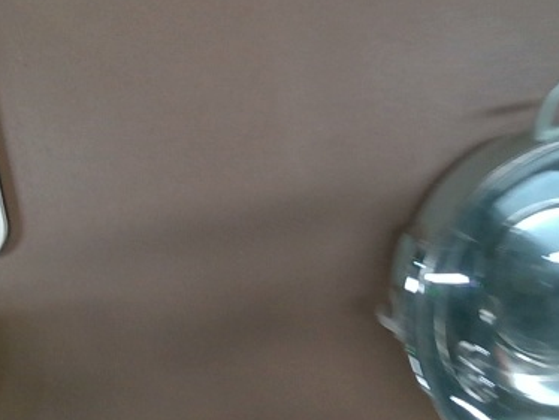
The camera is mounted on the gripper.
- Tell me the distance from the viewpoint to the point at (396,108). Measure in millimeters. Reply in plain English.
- The depth is 470 mm.
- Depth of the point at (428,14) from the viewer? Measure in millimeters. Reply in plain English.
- Roughly 457 mm from the viewpoint.
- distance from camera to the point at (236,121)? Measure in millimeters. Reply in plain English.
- About 496 mm from the camera.
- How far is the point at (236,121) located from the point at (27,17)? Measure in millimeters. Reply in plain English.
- They're about 207 mm apart.
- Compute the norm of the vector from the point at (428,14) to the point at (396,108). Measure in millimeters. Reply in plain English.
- The distance is about 76 mm.
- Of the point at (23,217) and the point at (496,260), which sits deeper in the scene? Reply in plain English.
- The point at (23,217) is more distant.
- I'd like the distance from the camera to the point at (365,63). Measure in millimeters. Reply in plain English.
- About 471 mm.
